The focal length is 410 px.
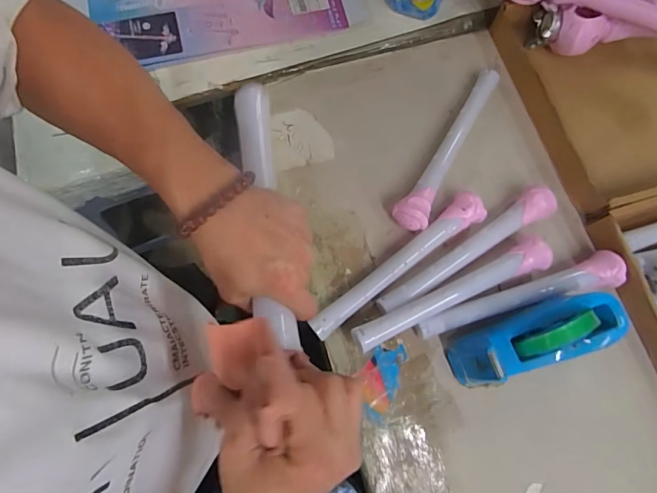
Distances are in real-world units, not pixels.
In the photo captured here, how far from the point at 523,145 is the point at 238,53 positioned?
1.676 ft

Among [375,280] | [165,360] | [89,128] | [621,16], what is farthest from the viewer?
[621,16]

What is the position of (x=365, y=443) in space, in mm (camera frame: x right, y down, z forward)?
(49, 260, 540)

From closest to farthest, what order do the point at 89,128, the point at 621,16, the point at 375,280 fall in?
the point at 89,128 < the point at 375,280 < the point at 621,16

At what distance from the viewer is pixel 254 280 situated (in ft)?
0.924

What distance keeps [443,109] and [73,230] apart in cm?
59.5

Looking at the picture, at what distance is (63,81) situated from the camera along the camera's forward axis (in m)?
0.262

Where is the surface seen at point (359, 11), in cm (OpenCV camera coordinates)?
(5.4, -41.3, 71.9)

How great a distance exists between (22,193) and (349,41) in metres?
0.601

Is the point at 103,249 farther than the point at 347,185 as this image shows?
No

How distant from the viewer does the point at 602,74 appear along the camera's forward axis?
719 mm

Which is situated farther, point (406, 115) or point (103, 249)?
point (406, 115)

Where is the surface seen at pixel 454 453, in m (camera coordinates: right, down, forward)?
(0.169, 0.278, 0.549)

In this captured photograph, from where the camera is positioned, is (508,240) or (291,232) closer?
(291,232)

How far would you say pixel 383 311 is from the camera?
562 millimetres

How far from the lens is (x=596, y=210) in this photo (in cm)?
63.6

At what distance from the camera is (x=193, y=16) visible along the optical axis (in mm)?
685

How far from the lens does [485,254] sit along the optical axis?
60.9cm

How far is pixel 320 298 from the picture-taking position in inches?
23.07

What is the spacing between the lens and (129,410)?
25.7 centimetres

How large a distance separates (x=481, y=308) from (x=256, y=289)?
40.3 cm

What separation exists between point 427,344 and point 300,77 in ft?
1.554

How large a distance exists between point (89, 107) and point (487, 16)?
2.378 ft
